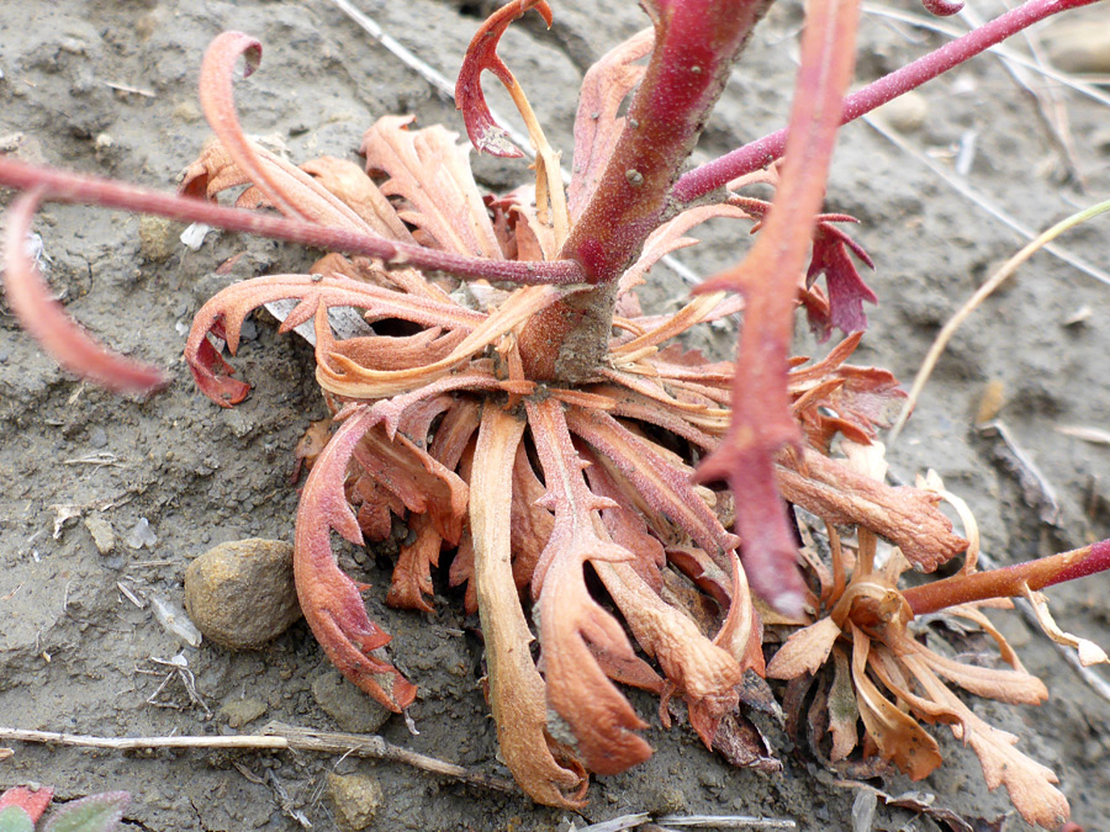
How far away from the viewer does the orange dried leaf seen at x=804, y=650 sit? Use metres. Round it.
0.11
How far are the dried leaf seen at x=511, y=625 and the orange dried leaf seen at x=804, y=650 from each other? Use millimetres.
34
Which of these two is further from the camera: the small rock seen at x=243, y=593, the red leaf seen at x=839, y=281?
red leaf
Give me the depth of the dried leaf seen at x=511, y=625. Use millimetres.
93
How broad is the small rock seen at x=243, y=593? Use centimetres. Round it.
1
